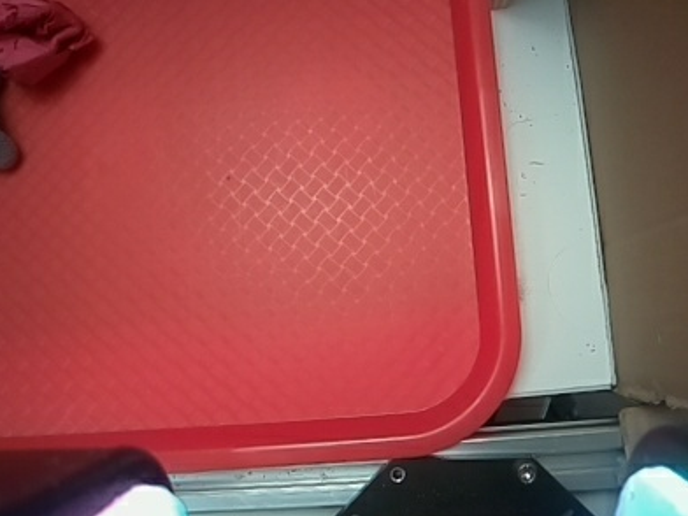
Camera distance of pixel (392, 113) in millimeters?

311 mm

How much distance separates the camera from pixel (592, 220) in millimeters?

303 mm

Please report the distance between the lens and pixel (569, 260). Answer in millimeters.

300 mm

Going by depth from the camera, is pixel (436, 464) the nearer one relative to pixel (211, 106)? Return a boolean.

True

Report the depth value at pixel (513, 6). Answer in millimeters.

315 mm

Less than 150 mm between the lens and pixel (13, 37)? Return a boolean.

False

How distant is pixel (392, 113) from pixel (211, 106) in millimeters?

98 mm

